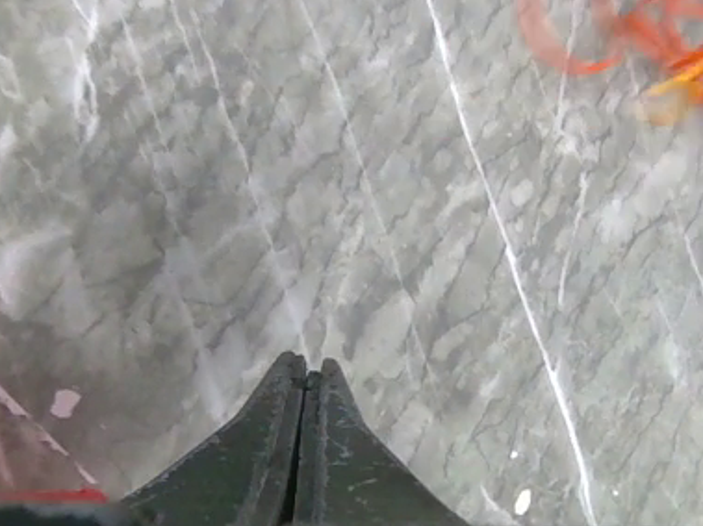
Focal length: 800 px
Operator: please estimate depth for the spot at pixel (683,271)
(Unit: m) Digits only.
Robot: 0.288
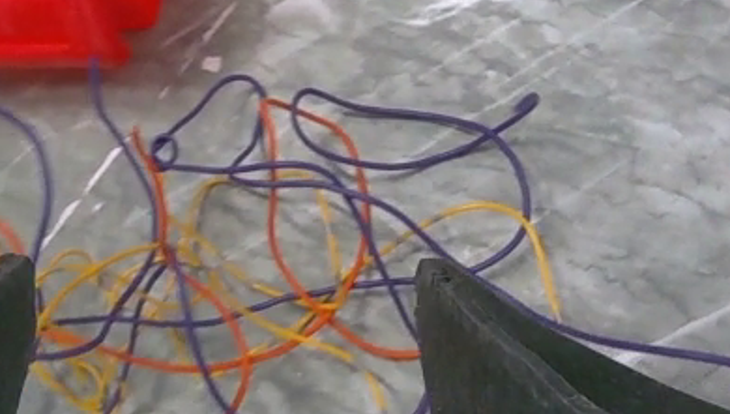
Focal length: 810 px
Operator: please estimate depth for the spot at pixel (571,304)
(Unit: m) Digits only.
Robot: 0.213
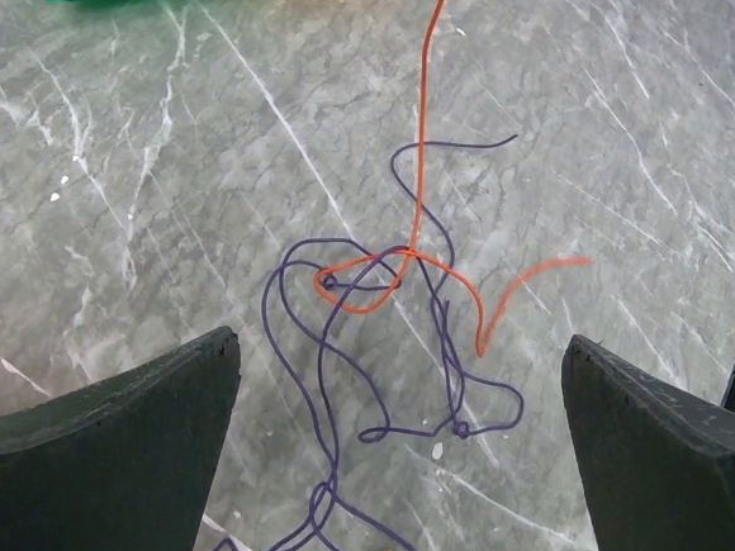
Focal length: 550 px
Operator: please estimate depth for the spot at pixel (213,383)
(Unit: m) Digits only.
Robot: 0.133
